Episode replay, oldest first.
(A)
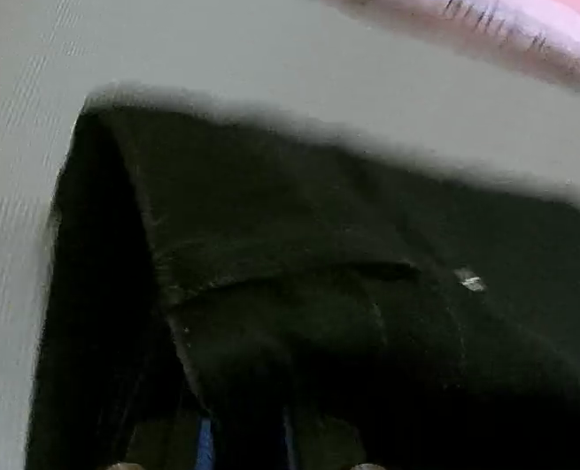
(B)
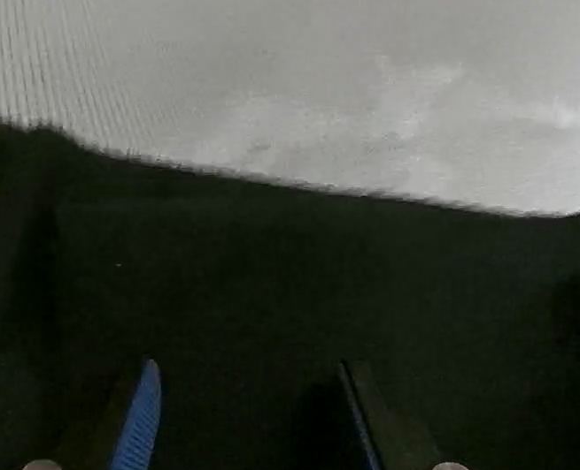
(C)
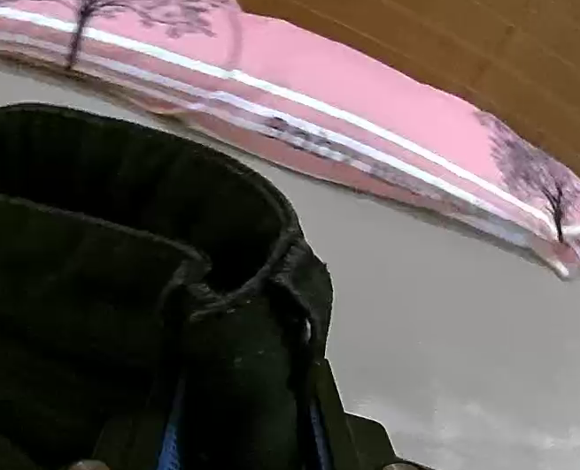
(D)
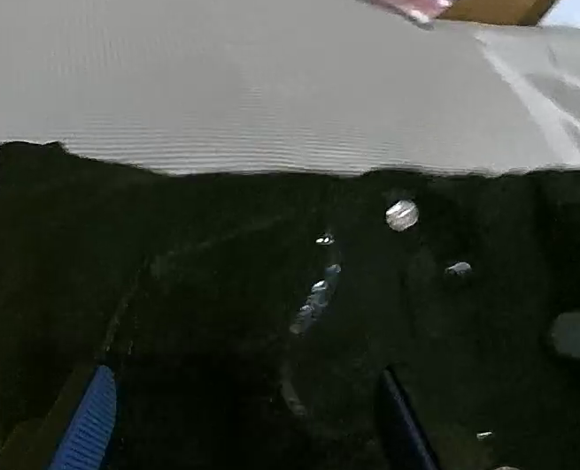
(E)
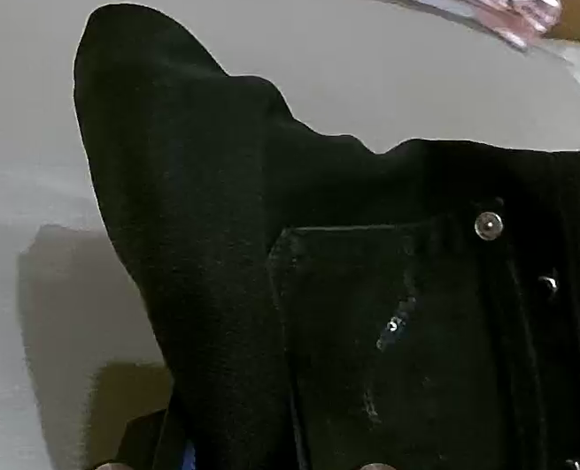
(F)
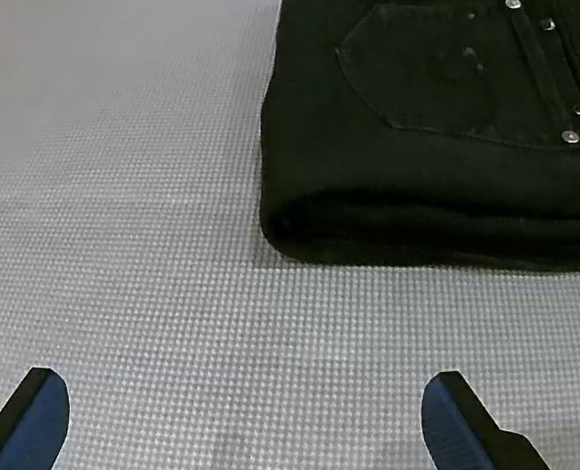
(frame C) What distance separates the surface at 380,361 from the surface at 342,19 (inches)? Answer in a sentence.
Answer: The real-world distance between the surface at 380,361 and the surface at 342,19 is approximately 16.8 in.
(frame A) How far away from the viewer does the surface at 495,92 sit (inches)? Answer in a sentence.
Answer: The picture puts the surface at 495,92 at a depth of 18.1 in.
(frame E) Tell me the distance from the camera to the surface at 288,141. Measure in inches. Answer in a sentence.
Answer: The surface at 288,141 appears at a camera distance of 6.3 in.
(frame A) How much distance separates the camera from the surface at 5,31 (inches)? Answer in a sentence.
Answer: The camera is separated from the surface at 5,31 by 11.4 in.
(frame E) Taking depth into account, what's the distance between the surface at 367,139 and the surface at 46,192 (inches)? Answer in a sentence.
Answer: The Euclidean distance from the surface at 367,139 to the surface at 46,192 measures 8.3 in.
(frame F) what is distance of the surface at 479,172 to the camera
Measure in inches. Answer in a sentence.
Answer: The surface at 479,172 has a depth from the camera of 9.7 in.
